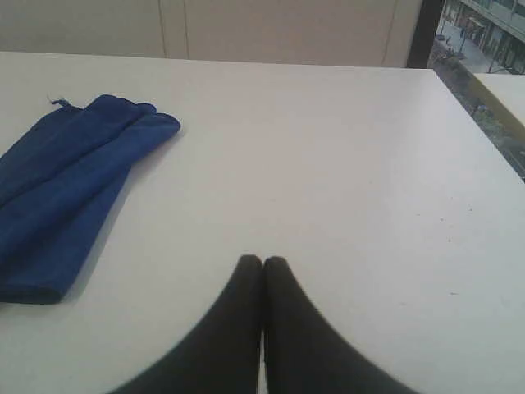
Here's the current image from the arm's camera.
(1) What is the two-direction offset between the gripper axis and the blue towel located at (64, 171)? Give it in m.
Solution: Shift 0.186 m left and 0.058 m down.
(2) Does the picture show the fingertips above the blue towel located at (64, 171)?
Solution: No.
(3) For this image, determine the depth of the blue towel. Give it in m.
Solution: Estimated at 0.391 m.
